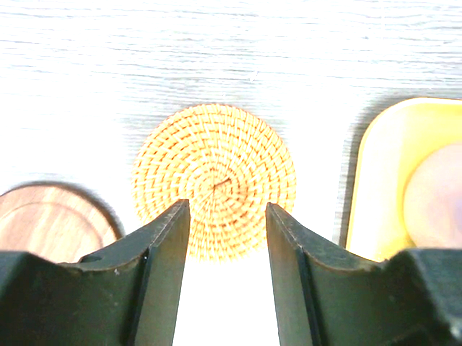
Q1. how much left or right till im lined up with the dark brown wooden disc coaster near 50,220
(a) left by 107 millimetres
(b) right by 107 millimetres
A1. a

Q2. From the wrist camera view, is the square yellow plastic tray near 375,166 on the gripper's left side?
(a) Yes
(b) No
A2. b

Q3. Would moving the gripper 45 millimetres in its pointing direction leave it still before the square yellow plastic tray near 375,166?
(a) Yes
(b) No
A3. b

